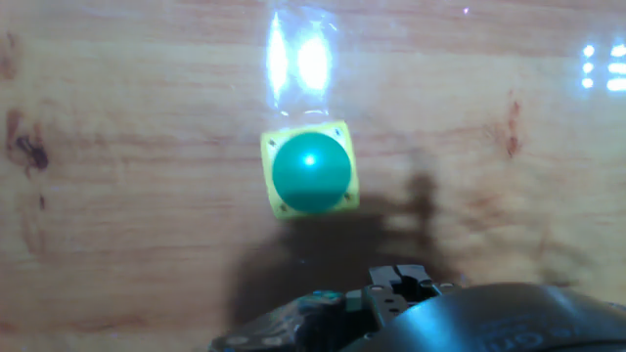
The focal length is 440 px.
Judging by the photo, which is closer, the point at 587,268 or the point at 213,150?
the point at 213,150

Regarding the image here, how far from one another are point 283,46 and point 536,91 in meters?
0.245

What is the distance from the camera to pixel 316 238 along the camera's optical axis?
17.01 inches

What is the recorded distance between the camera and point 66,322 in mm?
427

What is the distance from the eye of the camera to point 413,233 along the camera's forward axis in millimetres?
436

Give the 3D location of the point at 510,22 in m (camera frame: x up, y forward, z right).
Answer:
(0.147, 0.417, 0.179)

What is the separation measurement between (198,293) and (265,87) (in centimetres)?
20.9

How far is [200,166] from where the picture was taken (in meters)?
0.418

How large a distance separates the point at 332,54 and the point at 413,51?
0.250 ft

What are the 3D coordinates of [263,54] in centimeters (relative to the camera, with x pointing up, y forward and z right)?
(11.5, 41.0, -5.2)

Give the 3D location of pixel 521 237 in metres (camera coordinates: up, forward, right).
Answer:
(-0.058, 0.442, 0.201)

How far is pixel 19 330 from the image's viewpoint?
42.5 cm

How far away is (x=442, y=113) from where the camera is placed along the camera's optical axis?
1.389 ft

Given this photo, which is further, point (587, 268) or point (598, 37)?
point (587, 268)

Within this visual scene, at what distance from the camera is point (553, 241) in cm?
44.4

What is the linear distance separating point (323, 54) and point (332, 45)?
0.038 ft

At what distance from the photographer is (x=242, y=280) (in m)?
0.433

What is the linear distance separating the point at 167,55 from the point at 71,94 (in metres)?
0.094

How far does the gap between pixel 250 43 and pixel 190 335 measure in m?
0.287

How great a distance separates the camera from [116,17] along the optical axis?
40.1 centimetres
